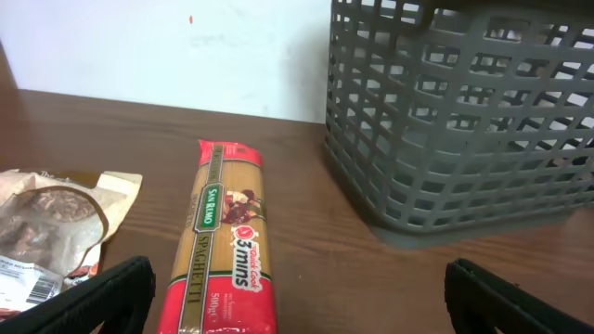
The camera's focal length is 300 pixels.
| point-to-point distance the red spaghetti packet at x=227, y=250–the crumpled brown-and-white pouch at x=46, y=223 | 177 millimetres |
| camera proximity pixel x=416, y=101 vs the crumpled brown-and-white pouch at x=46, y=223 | pixel x=416, y=101 |
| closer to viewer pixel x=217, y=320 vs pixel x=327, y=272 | pixel x=217, y=320 |
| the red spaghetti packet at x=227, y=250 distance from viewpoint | 270 millimetres |
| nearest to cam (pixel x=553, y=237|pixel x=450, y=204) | pixel x=450, y=204 |
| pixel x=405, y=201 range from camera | 299 millimetres |
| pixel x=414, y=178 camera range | 274 millimetres |
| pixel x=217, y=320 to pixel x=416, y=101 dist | 221 millimetres |
